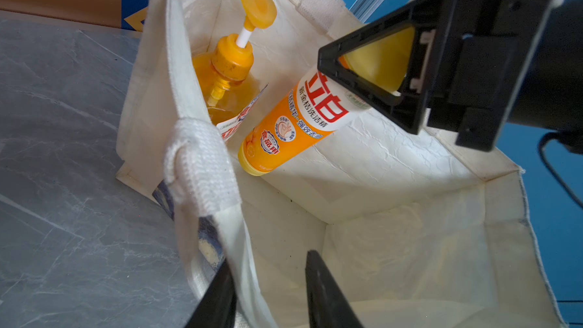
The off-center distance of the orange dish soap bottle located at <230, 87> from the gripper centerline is 0.042 m left.
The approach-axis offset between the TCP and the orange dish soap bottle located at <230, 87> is 0.146 m.
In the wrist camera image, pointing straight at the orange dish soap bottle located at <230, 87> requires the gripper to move up.
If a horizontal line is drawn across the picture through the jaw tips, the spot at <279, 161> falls above it.
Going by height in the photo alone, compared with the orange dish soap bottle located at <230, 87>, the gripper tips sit lower.
